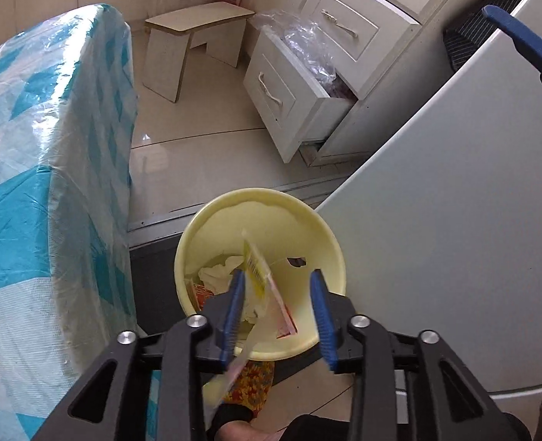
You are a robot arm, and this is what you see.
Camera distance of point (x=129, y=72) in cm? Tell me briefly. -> About 35.7 cm.
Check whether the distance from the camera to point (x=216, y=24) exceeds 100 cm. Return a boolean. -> false
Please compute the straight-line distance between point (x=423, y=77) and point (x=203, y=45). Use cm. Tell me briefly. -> It comes to 91.7 cm.
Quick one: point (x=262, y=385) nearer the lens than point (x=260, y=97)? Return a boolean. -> true
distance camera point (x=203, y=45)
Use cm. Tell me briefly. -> 82.5 cm or so.
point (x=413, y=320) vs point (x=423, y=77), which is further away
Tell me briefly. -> It's point (x=423, y=77).
